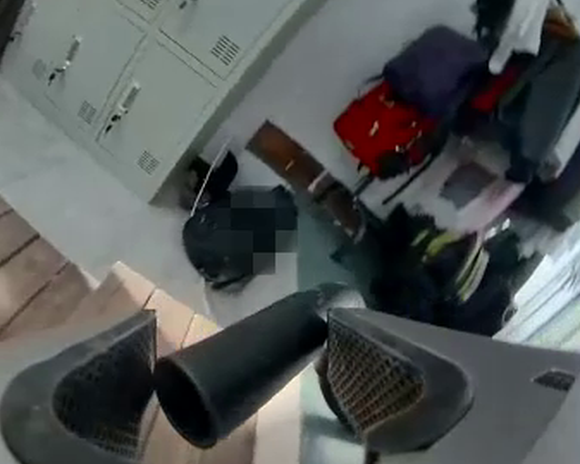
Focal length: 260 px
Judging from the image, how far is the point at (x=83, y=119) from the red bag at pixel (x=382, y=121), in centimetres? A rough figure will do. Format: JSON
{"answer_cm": 102}
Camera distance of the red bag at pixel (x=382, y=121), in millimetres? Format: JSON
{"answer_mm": 792}
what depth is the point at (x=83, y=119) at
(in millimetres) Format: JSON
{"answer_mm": 653}
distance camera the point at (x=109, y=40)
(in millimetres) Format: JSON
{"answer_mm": 526}
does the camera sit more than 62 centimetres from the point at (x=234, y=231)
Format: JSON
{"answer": true}
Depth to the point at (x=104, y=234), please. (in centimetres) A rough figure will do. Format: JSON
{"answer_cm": 65}
